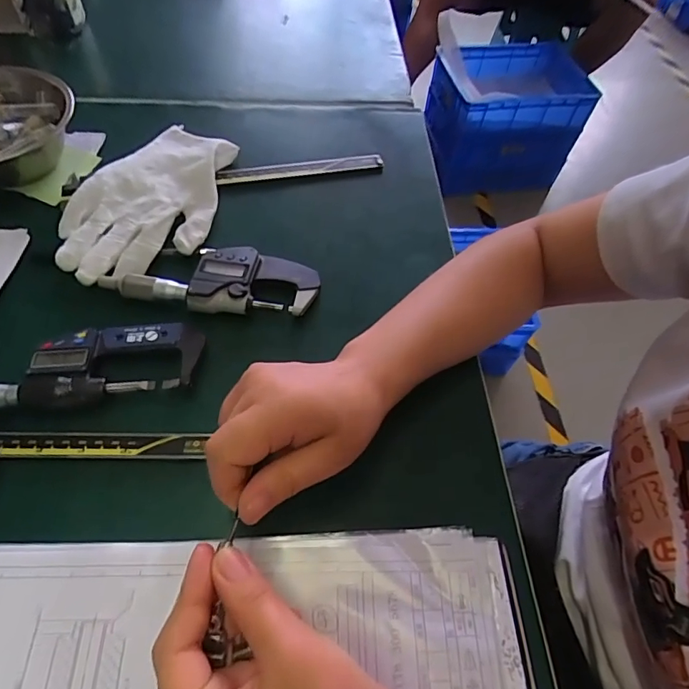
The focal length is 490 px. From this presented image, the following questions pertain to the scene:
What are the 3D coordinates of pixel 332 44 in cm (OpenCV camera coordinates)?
(-1.4, -34.6, 56.8)

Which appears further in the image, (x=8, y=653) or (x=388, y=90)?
(x=388, y=90)

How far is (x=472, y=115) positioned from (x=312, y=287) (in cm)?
110.4

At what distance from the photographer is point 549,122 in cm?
128.5

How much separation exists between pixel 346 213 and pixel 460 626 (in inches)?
12.53

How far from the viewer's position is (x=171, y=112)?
0.497 m

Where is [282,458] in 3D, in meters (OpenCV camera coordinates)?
(-0.030, 0.056, 0.243)

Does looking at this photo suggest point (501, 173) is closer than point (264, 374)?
No

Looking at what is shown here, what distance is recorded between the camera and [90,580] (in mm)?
259

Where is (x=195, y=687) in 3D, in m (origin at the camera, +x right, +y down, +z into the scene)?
(-0.058, 0.133, 0.191)

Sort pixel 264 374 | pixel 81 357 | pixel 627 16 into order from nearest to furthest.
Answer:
pixel 264 374 < pixel 81 357 < pixel 627 16

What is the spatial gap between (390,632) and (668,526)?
0.156m

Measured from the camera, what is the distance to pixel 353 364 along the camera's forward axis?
0.290 metres

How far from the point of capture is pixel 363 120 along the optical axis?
497 mm

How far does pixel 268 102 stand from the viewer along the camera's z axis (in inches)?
20.21

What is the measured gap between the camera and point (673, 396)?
264 mm

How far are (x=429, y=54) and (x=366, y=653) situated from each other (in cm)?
180.4

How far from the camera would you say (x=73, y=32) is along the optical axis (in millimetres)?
543

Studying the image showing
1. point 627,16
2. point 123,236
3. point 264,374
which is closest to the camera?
point 264,374

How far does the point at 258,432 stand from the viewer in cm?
23.3

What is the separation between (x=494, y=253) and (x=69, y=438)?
0.312 metres

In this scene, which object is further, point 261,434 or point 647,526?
point 647,526

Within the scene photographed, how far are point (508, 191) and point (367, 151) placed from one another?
3.703 ft
